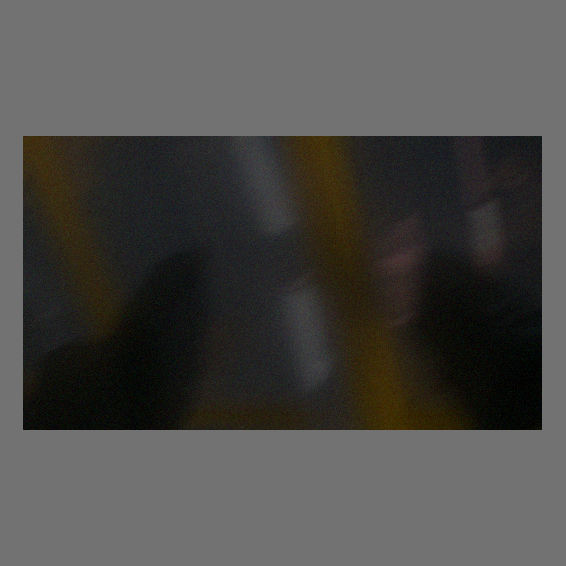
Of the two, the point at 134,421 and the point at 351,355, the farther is the point at 351,355.
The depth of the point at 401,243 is 12.0 cm.
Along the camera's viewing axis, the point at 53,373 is 6.3 cm out.
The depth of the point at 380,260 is 11.9 cm.
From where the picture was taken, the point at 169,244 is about 13.8 cm away.
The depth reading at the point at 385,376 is 12.5 cm.
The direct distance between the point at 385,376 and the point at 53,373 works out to 9.1 cm.
